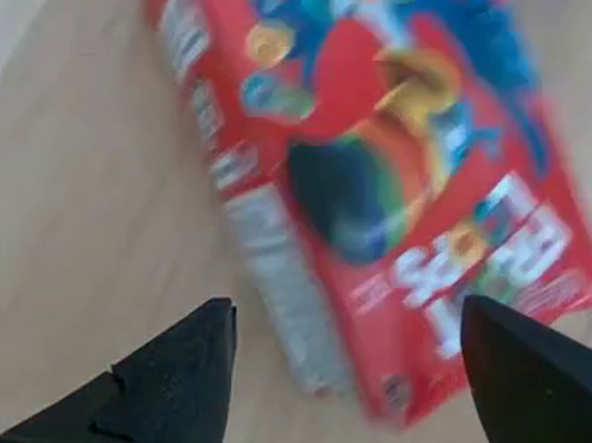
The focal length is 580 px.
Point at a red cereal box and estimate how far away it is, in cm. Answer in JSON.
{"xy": [384, 139], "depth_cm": 12.1}
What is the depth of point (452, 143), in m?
0.127
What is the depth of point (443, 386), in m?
0.125
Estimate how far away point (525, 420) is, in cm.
8.2
